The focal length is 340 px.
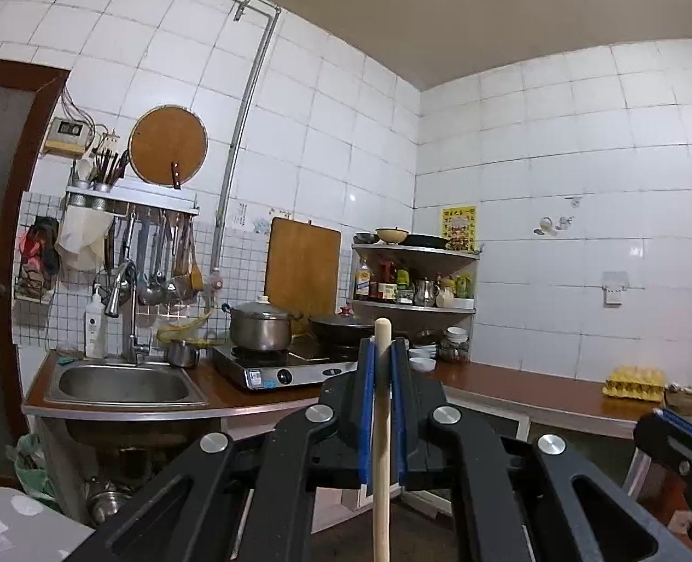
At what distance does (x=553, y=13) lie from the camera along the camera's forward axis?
114.0cm

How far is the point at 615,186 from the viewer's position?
127.3 cm

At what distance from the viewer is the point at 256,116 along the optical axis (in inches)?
59.38

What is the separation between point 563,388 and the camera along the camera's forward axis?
1.239 metres

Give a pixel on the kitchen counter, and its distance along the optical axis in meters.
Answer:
(518, 388), 1.288 meters

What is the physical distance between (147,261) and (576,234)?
2.015 meters

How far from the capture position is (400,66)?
2.048 meters

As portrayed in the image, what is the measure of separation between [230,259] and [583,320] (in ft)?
5.734

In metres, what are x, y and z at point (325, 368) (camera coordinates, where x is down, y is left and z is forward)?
(0.324, 0.079, 1.231)

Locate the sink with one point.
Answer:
(124, 388)

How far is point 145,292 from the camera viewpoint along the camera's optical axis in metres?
1.147

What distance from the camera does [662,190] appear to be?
1062 millimetres

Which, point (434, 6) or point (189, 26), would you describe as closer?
point (189, 26)

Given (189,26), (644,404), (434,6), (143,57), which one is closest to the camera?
(644,404)

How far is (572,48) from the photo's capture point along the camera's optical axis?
1.366 meters

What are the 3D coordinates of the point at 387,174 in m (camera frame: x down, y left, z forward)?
(-0.699, -0.261, 2.127)

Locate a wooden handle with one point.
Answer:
(383,492)

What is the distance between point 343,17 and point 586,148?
159.7 cm

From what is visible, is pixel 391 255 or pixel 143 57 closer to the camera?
pixel 143 57

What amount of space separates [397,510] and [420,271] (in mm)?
1381
